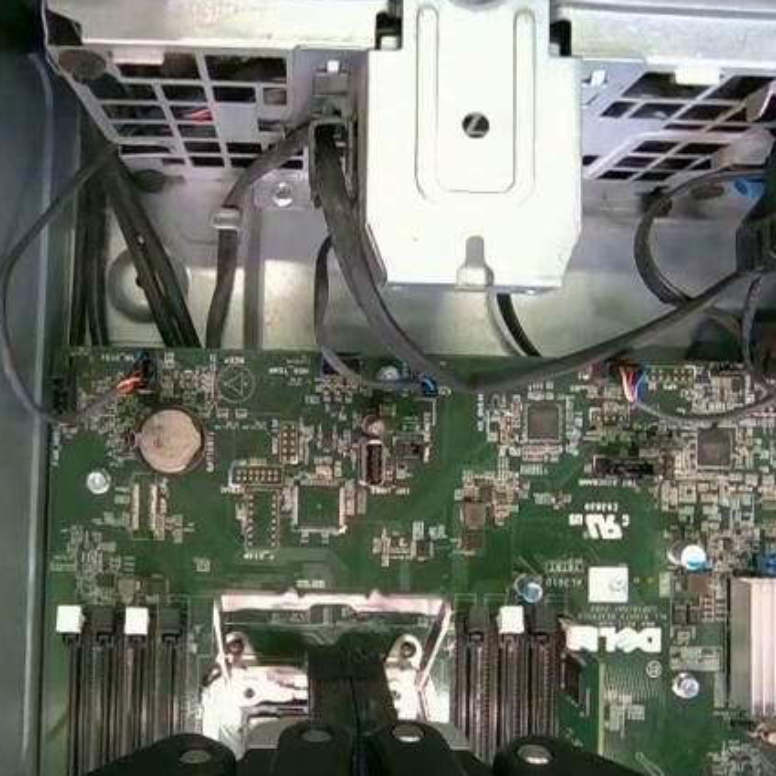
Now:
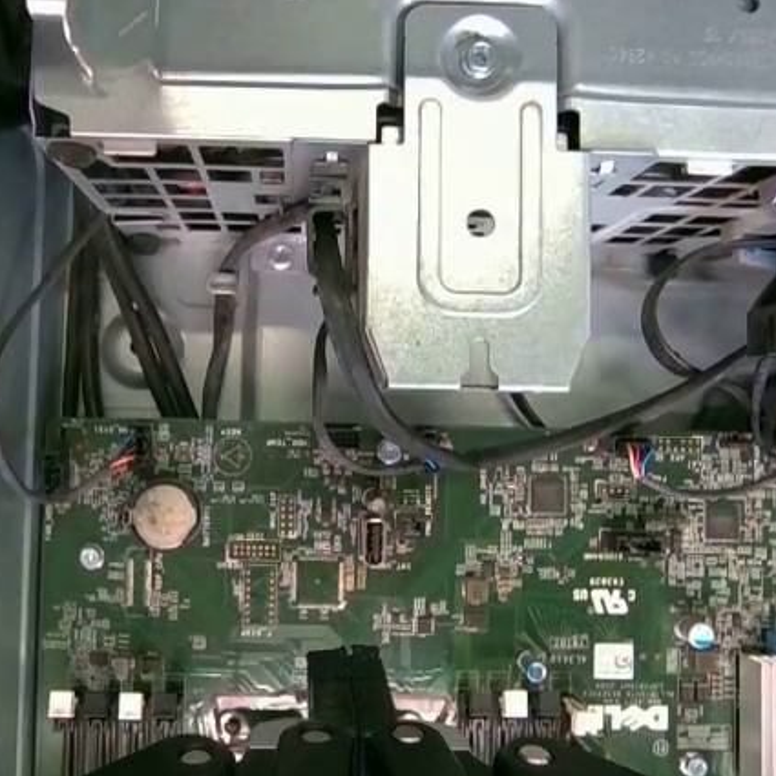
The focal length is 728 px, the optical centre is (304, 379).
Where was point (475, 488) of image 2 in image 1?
[473, 415]
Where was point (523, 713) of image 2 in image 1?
[519, 628]
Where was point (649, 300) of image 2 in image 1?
[641, 229]
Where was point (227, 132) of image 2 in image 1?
[232, 39]
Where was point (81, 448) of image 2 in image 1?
[88, 376]
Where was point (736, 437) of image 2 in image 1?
[728, 366]
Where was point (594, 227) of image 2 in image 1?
[588, 152]
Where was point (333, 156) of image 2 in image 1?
[334, 65]
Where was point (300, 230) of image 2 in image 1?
[302, 162]
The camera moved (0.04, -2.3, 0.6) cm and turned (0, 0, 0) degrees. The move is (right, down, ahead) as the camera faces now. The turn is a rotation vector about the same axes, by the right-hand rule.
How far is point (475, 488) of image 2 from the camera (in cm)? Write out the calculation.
Same point in image 1: (473, 415)
Lens distortion: small
Without the rotation = (473, 415) rotated by (0, 0, 0) degrees = (473, 415)
Disparity in y = 415 - 488 = -73 px
Pixels from centre = 415 - 379 = 36 px
Depth = (focal length × move down - pixels from centre × move ahead) / disparity = (728 × (-2.3) - 36 × 0.6) / (-73) = (-1674.4 - 21.6) / (-73) = -1696 / (-73) = 23.2 cm
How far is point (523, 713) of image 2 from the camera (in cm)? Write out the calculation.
Same point in image 1: (519, 628)
Lens distortion: small
Without the rotation = (519, 628) rotated by (0, 0, 0) degrees = (519, 628)
Disparity in y = 628 - 713 = -85 px
Pixels from centre = 628 - 379 = 249 px
Depth = (focal length × move down - pixels from centre × move ahead) / disparity = (728 × (-2.3) - 249 × 0.6) / (-85) = (-1674.4 - 149.4) / (-85) = -1823.8 / (-85) = 21.5 cm
